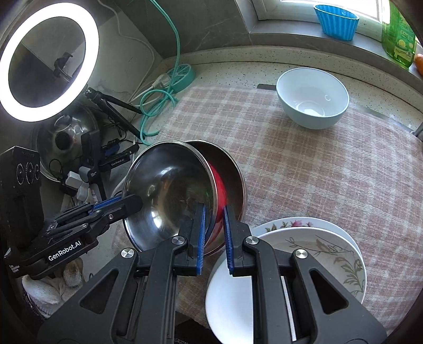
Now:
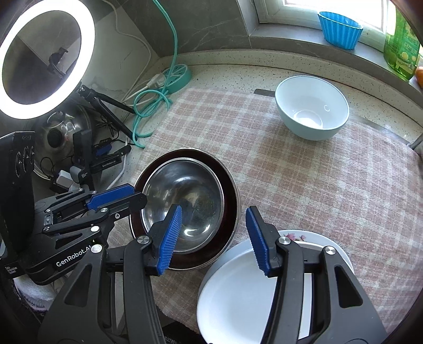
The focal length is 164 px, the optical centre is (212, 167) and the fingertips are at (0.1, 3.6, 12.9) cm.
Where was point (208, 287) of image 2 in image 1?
[216, 279]
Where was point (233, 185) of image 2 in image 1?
[240, 176]
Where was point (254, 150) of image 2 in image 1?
[259, 141]
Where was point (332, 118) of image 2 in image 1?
[333, 107]
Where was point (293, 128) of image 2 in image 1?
[295, 117]
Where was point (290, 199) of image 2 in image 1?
[296, 188]
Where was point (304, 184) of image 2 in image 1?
[309, 172]
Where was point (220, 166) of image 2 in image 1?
[226, 155]
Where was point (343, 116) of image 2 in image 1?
[343, 104]
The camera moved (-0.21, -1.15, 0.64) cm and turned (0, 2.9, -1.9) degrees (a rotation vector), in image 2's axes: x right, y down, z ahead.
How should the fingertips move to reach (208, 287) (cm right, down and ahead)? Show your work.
In image 1: (216, 279)
Lens distortion: too large to triangulate
Depth by eye ≈ 14.1 cm
Right of the camera ≈ -0.4 cm
Down from the camera ≈ 12.9 cm
From the fingertips = (right, down, depth) − fingertips = (-0.4, 12.9, 14.1) − (0.1, 3.6, 12.9) = (-0.5, 9.3, 1.2) cm
Between the fingers? no
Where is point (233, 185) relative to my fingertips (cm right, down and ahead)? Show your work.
In image 1: (240, 176)
Lens distortion: small
Without the rotation = (240, 176) rotated by (0, -2.9, 1.9) degrees = (231, 177)
Shift in y = 177 − 185 = -8 px, too small to triangulate
Depth by eye ≈ 16.0 cm
Right of the camera = (x − centre x) × depth ÷ focal length = (233 − 212) × 16.0 ÷ 164 = 2.0 cm
Down from the camera = (y − centre y) × depth ÷ focal length = (185 − 167) × 16.0 ÷ 164 = 1.8 cm
From the fingertips = (right, down, depth) − fingertips = (2.0, 1.8, 16.0) − (0.1, 3.6, 12.9) = (1.9, -1.8, 3.1) cm
Between the fingers? no
